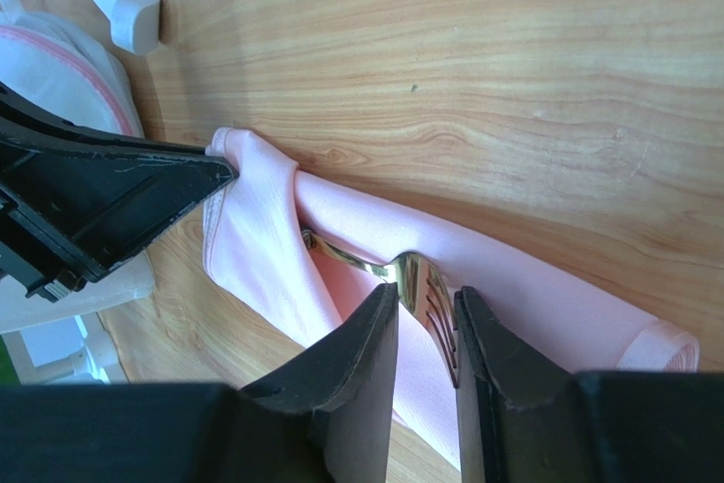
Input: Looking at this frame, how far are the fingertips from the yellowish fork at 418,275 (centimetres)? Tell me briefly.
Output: The straight-line distance between the gripper tips and the yellowish fork at 418,275 is 1.6 centimetres.
